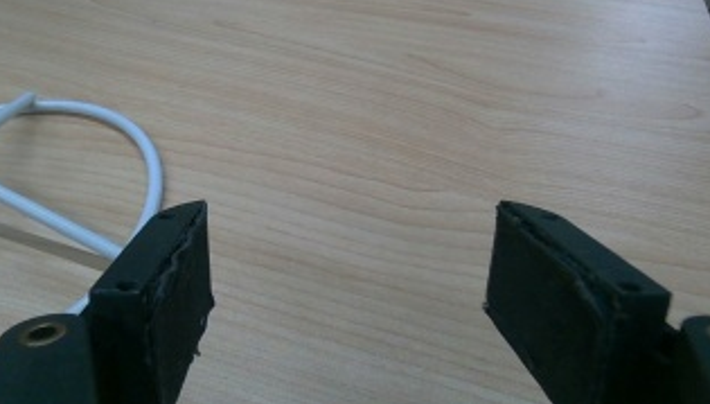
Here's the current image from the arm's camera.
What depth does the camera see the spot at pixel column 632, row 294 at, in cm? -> Looks like 7.0 centimeters.
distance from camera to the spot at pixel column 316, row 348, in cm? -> About 14.8 centimeters.
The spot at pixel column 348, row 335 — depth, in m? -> Somewhere near 0.152 meters.
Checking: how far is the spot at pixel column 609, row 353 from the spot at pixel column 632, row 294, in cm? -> approx 0.9 centimeters
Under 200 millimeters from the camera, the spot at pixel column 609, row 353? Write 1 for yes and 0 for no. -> 1
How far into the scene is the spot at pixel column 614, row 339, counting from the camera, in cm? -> Its depth is about 7.1 centimeters.
